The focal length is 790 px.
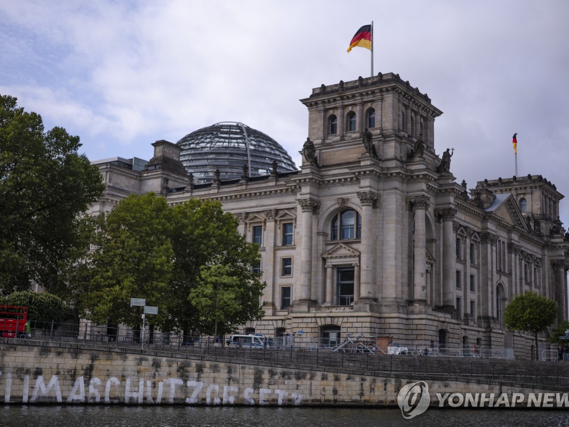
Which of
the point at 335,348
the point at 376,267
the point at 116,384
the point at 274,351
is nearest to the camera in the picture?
the point at 116,384

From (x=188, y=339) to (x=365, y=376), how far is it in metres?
17.2

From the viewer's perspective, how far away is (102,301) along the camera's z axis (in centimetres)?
5609

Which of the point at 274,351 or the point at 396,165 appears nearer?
the point at 274,351

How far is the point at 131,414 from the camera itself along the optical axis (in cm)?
3871

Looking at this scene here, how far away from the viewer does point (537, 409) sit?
48.7 meters

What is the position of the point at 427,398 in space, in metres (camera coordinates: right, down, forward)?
(8.51, 11.01, 46.91)

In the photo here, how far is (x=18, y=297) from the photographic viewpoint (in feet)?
159

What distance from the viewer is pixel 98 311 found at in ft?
183

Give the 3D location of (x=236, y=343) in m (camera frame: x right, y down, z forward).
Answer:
(-3.63, 9.87, 59.88)

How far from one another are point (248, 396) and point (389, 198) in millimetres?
32932

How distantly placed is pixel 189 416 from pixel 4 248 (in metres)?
21.8

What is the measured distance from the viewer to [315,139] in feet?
261

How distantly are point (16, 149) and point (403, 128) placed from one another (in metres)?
38.3

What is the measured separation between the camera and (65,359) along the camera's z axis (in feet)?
139

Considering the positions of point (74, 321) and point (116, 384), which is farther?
point (74, 321)

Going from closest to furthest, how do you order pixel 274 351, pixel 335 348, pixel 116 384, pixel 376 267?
pixel 116 384 → pixel 274 351 → pixel 335 348 → pixel 376 267

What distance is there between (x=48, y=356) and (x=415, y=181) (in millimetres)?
42776

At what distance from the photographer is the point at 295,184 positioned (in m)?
79.0

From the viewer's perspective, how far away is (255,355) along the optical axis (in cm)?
4926

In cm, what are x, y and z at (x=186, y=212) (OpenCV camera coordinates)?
(-802, -7, 6455)

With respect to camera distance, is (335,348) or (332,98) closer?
(335,348)

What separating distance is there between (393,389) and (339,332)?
24461 mm
